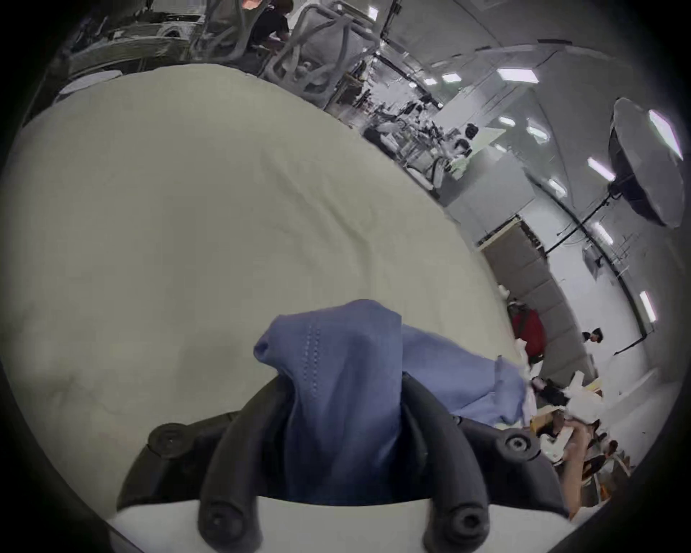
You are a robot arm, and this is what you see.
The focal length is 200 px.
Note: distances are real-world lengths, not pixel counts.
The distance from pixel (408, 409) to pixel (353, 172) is 0.458 m.
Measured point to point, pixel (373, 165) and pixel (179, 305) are 0.642 m apart.
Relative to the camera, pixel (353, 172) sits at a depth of 0.423 m.
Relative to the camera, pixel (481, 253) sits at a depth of 1.249 m.
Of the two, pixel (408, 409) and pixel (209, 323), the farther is pixel (209, 323).
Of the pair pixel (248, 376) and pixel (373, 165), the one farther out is pixel (373, 165).
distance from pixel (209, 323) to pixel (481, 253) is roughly 1.561 m
